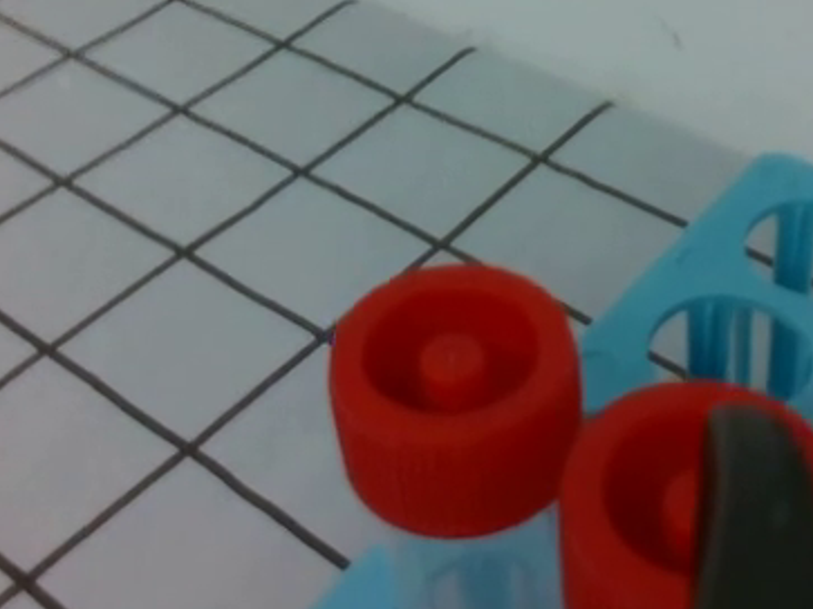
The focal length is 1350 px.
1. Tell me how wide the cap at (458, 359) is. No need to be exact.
0.03m
